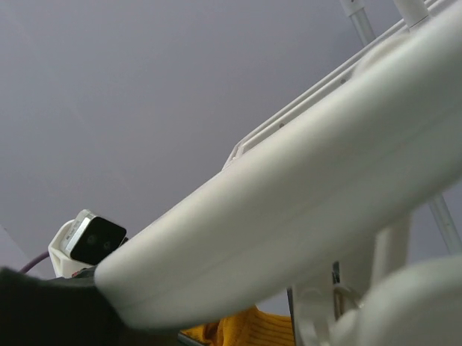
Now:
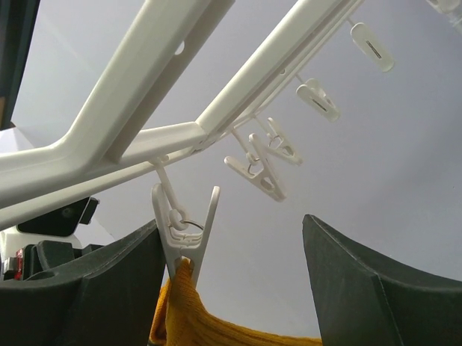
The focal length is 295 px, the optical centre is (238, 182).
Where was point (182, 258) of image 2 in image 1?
moved
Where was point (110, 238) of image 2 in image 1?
[7, 239]
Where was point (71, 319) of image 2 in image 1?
on the gripper
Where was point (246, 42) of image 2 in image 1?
[223, 70]
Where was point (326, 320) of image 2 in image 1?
on the gripper
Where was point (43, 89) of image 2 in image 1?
out of view
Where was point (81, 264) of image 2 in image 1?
on the gripper
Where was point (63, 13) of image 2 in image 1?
out of view
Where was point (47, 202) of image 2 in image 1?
moved
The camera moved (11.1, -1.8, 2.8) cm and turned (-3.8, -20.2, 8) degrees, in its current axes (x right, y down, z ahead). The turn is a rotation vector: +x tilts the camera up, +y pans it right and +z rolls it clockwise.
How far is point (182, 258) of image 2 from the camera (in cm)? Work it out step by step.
Match in image 1: it moved, so can't triangulate
Estimated depth ~ 12.3 cm
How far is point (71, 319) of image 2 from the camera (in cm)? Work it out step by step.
Match in image 1: it moves with the camera, so can't triangulate
Estimated depth ~ 6.2 cm
